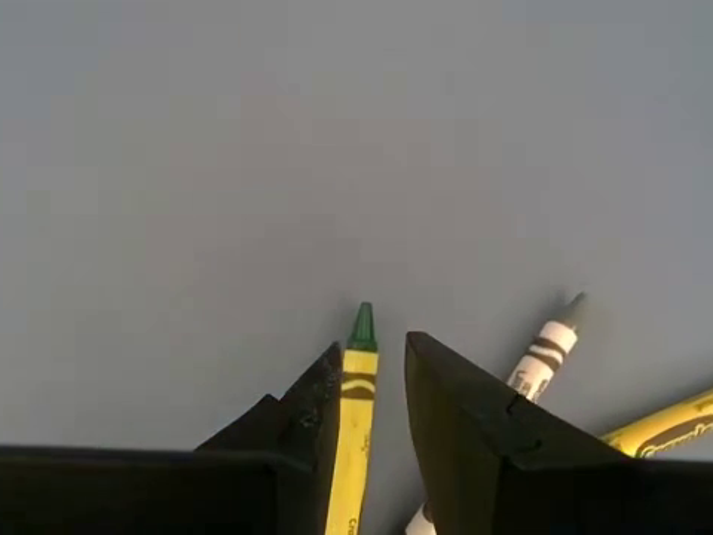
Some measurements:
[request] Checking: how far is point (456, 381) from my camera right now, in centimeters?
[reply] About 8.2 cm.
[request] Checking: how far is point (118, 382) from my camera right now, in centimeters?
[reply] About 11.3 cm.
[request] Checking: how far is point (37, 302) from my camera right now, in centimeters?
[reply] About 11.2 cm.
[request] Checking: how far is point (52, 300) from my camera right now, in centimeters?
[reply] About 11.3 cm.
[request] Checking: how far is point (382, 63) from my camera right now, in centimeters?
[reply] About 13.9 cm.
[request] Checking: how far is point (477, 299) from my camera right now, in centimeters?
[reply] About 13.3 cm.
